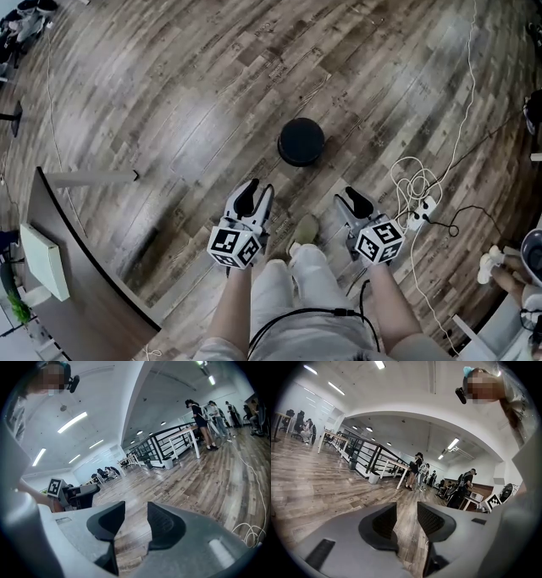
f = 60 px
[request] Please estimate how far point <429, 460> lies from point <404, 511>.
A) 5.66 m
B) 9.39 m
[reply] A
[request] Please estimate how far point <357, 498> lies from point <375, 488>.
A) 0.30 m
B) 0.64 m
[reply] B
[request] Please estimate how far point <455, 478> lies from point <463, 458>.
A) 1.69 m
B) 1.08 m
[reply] A
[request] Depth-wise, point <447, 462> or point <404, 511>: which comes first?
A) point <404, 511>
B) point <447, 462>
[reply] A
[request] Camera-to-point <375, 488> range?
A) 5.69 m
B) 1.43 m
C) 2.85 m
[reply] B
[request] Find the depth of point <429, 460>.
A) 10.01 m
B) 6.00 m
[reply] B
